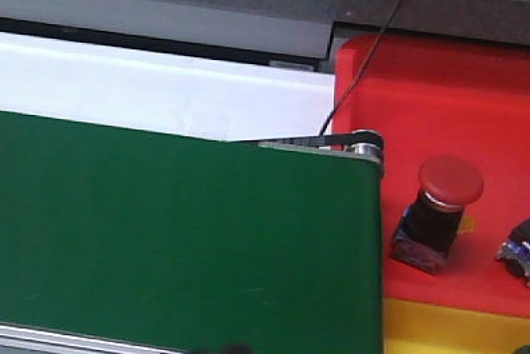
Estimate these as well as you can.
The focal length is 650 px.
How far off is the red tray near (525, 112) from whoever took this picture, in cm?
approx. 53.7cm
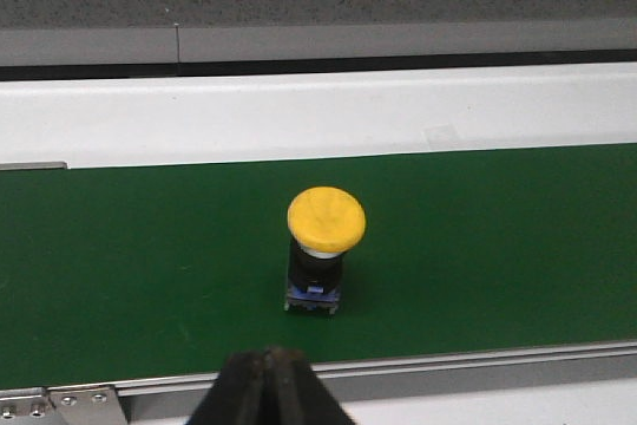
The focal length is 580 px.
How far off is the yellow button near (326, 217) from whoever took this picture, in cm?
approx. 28.1cm
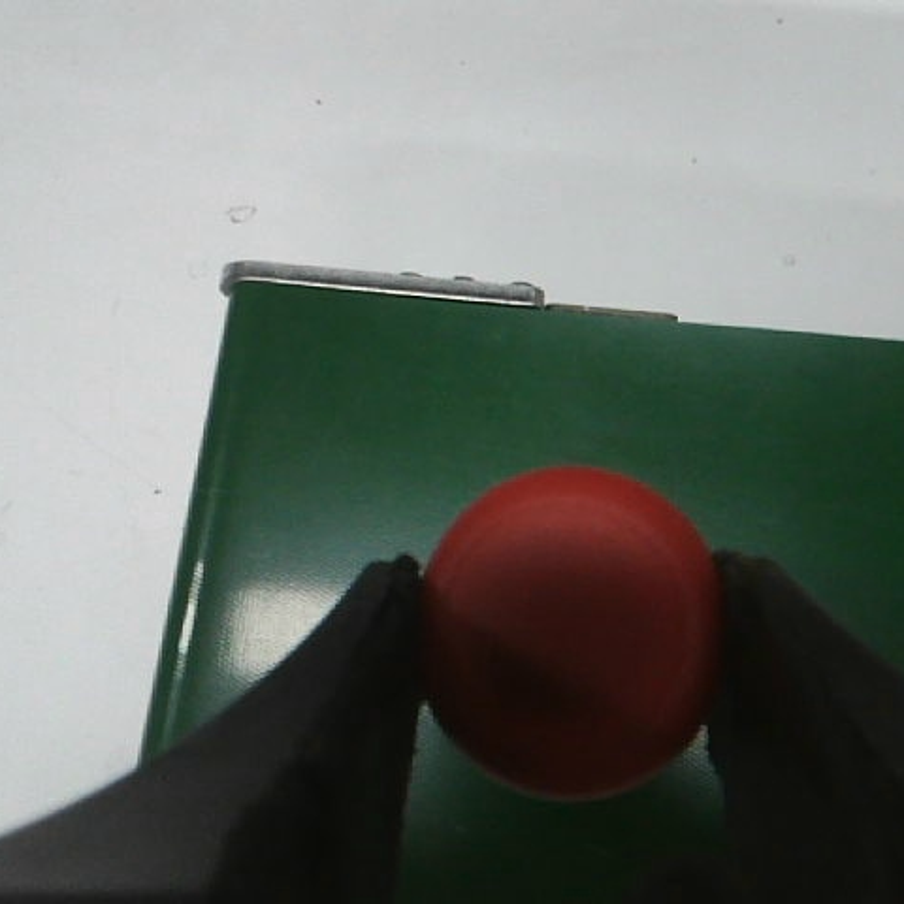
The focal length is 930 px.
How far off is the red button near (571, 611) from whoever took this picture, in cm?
approx. 10.7cm
